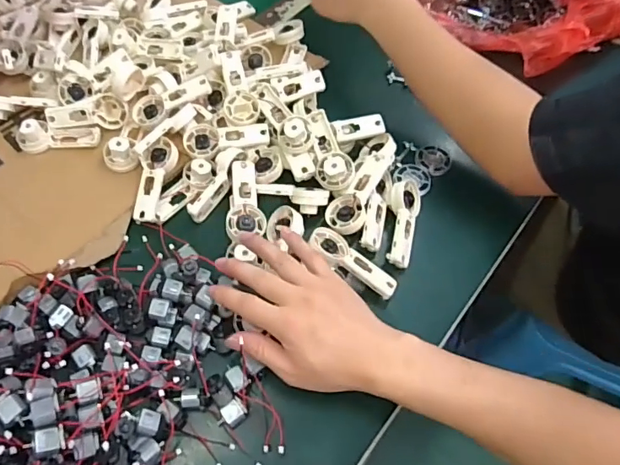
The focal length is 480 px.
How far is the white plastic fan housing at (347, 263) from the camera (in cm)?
46.9
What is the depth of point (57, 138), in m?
0.531
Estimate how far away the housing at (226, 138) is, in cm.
53.1
